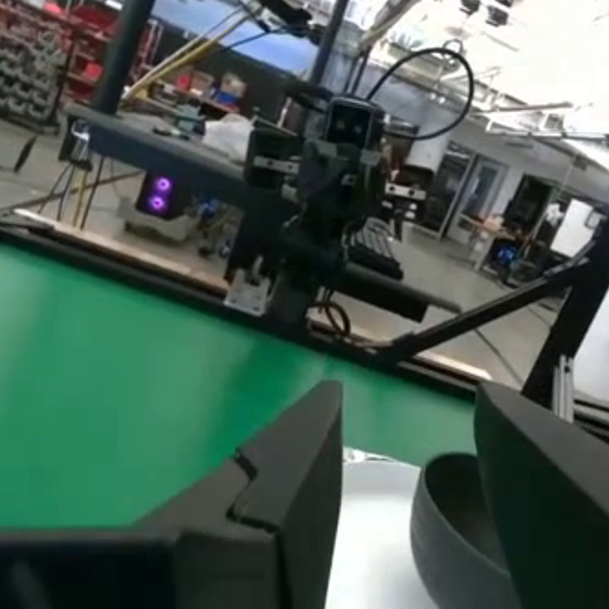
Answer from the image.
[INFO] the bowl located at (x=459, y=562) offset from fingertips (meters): right: 0.046; down: 0.194; forward: 0.166
